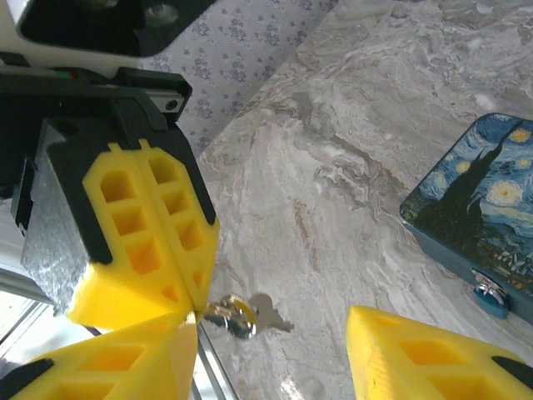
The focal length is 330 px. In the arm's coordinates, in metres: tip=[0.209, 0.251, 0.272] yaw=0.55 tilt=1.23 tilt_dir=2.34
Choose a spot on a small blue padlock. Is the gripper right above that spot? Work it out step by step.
Small blue padlock: pixel (490, 299)
Going straight down, the gripper lands: below the image
Error right in the image ≈ 0.067 m
Error up in the image ≈ 0.073 m
Image right, in the arm's axes = (cos(yaw), sin(yaw)) = (cos(0.55), sin(0.55)) = (0.853, 0.523)
Image up, in the arm's axes = (-sin(yaw), cos(yaw)) = (-0.523, 0.853)
Move = error right × image right + error up × image up = 0.067 × (0.853, 0.523) + 0.073 × (-0.523, 0.853) = (0.019, 0.097) m
Goal = tip + move = (0.209, 0.251) + (0.019, 0.097) = (0.228, 0.348) m
Distance to move = √(0.019² + 0.097²) = 0.099 m
Lined up (within 0.02 m)? 0.099 ≥ 0.02, so no
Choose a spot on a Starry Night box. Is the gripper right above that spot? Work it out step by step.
Starry Night box: pixel (479, 212)
Going straight down, the gripper lands: below the image
Error right in the image ≈ 0.084 m
Error up in the image ≈ 0.121 m
Image right, in the arm's axes = (cos(yaw), sin(yaw)) = (cos(0.55), sin(0.55)) = (0.853, 0.523)
Image up, in the arm's axes = (-sin(yaw), cos(yaw)) = (-0.523, 0.853)
Move = error right × image right + error up × image up = 0.084 × (0.853, 0.523) + 0.121 × (-0.523, 0.853) = (0.008, 0.147) m
Goal = tip + move = (0.209, 0.251) + (0.008, 0.147) = (0.217, 0.398) m
Distance to move = √(0.008² + 0.147²) = 0.147 m
Lined up (within 0.02 m)? 0.147 ≥ 0.02, so no
